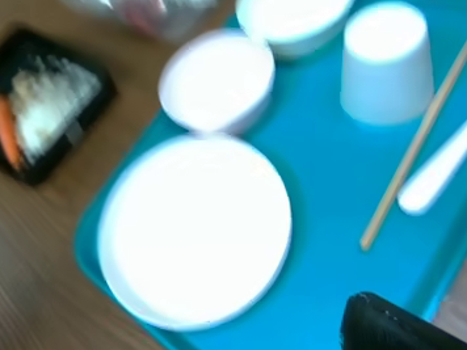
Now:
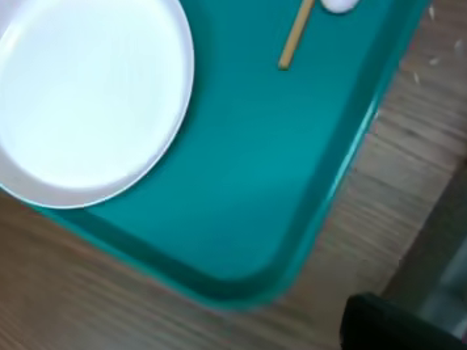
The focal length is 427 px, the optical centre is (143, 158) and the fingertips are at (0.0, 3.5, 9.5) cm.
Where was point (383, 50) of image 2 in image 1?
[449, 250]
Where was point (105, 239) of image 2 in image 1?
out of view
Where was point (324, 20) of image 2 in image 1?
[400, 217]
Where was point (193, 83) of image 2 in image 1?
[289, 247]
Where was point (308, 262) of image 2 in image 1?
out of view
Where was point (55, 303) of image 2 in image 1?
out of view
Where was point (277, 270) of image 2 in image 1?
out of view
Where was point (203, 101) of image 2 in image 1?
[295, 265]
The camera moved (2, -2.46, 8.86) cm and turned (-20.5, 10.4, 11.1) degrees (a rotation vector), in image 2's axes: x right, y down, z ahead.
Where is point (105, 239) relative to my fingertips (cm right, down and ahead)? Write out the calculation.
In image 1: out of view, so can't triangulate
Depth by eye ≈ 29.0 cm
Right of the camera = (x - centre x) · depth / focal length = (105 - 143) · 29.0 / 427 = -2.6 cm
Down from the camera = (y - centre y) · depth / focal length = (239 - 158) · 29.0 / 427 = 5.5 cm
From the fingertips = (right, down, depth) - fingertips = (-2.6, 5.5, 29.0) - (0.0, 3.5, 9.5) = (-2.6, 2.0, 19.5) cm
Between the fingers? no
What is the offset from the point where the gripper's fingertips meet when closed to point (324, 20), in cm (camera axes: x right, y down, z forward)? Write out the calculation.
In image 1: (400, 217)
Lens distortion: small, but there's too little parallax to triangulate reliably
Depth by eye ≈ 26.3 cm
Right of the camera ≈ 11.3 cm
Down from the camera ≈ -8.6 cm
From the fingertips = (right, down, depth) - fingertips = (11.3, -8.6, 26.3) - (0.0, 3.5, 9.5) = (11.3, -12.1, 16.8) cm
Between the fingers? no
